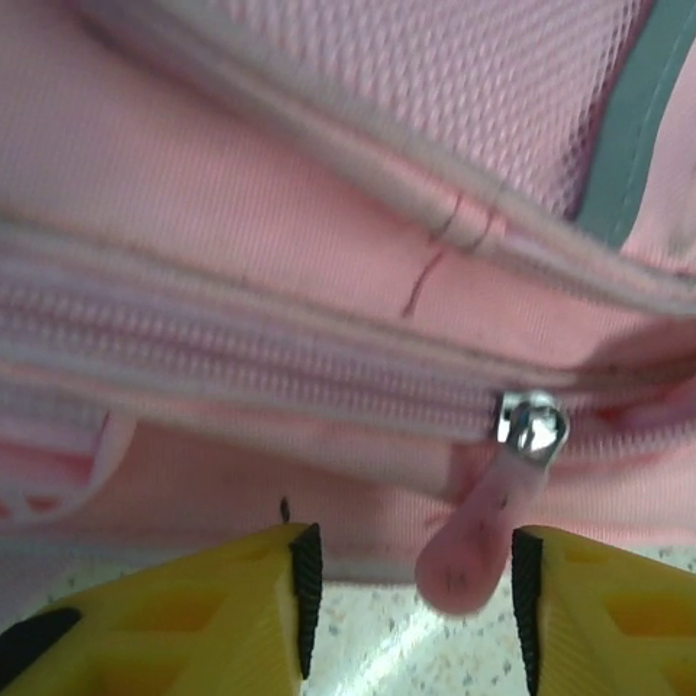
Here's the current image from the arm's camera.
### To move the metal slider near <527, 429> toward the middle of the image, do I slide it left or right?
left

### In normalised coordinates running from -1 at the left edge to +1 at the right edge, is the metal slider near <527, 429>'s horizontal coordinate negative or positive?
positive

